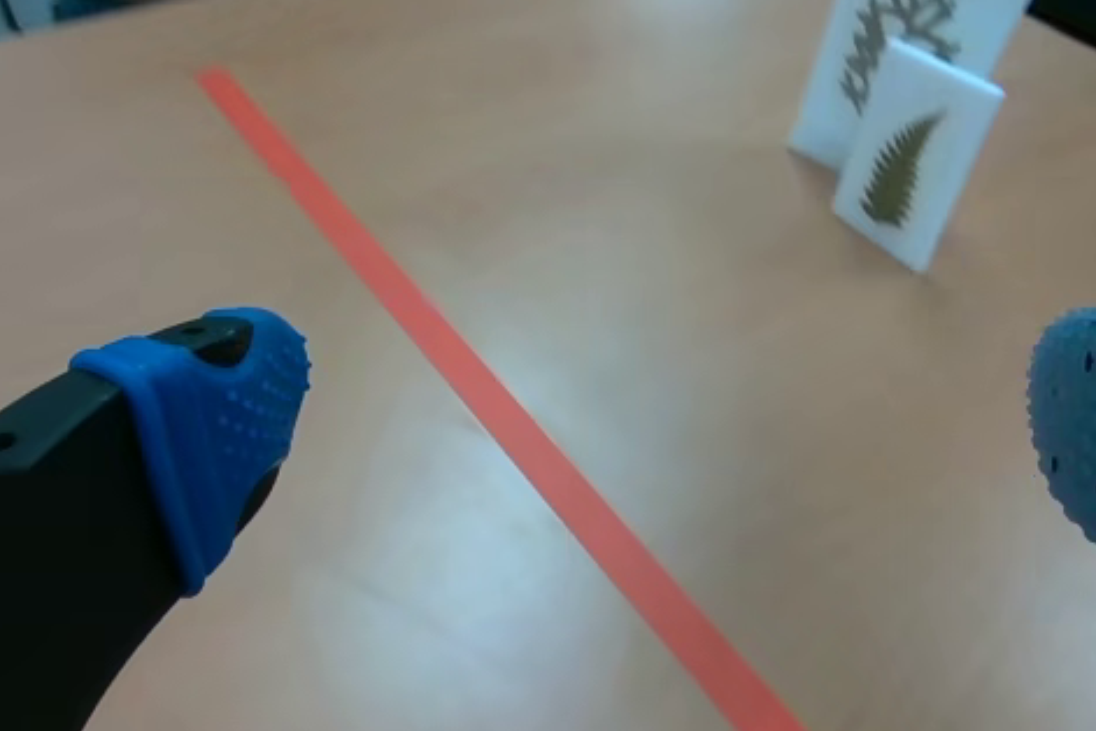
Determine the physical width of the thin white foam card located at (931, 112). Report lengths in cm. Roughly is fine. ~6 centimeters
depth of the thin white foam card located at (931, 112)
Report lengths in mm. ~452 millimeters
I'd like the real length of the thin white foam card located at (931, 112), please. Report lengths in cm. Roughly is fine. ~10 centimeters
